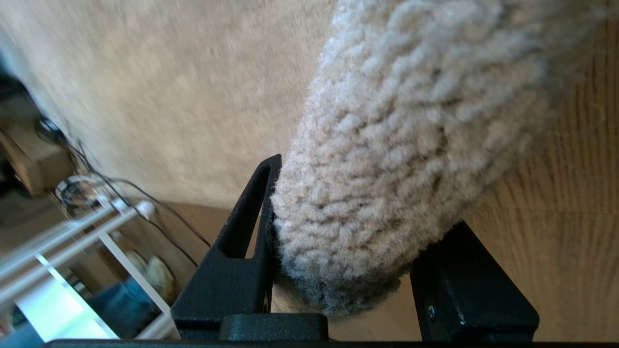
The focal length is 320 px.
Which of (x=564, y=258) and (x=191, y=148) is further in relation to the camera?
(x=191, y=148)

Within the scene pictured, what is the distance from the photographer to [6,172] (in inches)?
54.52

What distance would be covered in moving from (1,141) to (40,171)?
0.163 meters

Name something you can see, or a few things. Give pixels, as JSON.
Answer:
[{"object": "rug", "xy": [406, 145]}]

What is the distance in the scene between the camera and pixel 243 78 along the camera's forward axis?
17.05 inches

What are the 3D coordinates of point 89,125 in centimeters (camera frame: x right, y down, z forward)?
(-65.3, -16.1, 92.0)

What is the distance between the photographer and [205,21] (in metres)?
0.419

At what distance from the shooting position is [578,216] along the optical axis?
287mm

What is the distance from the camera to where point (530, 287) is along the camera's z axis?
35.5cm

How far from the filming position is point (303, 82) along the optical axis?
37.6 centimetres

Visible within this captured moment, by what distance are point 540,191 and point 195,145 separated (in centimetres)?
55.1

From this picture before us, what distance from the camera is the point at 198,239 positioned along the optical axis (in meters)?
0.895

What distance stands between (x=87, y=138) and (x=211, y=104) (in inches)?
29.25

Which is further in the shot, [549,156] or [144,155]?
[144,155]

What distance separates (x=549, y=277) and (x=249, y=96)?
42.6 cm

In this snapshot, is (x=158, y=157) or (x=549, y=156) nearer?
(x=549, y=156)

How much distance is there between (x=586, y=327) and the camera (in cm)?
34.0

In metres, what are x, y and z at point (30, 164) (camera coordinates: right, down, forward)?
(-1.051, -0.058, 1.170)
